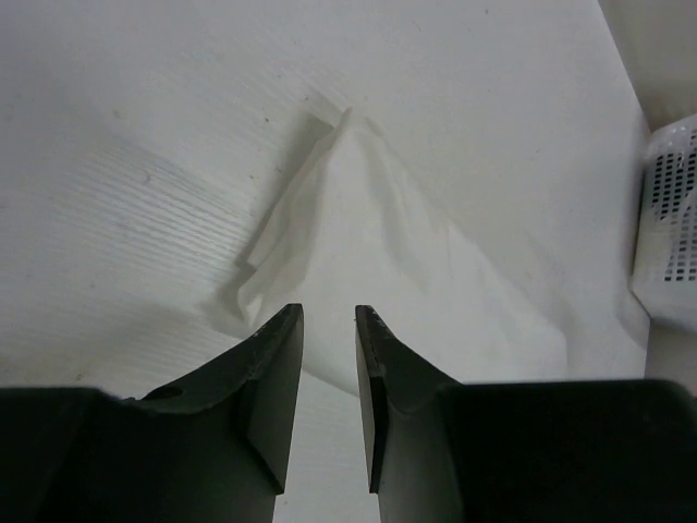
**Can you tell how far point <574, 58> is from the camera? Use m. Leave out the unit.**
0.46

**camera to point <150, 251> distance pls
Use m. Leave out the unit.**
0.17

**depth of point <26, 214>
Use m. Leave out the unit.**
0.14

